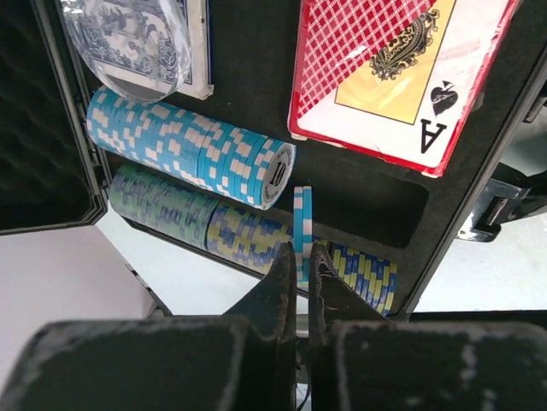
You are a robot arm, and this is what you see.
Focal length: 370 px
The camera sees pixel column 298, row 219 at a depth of 13.6 centimeters.
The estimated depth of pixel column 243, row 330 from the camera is 3.5 centimeters.
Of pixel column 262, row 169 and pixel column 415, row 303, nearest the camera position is pixel column 262, row 169.
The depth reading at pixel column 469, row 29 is 10.7 centimeters.
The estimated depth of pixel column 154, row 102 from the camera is 17.5 centimeters.
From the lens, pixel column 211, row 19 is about 15.0 centimeters away.
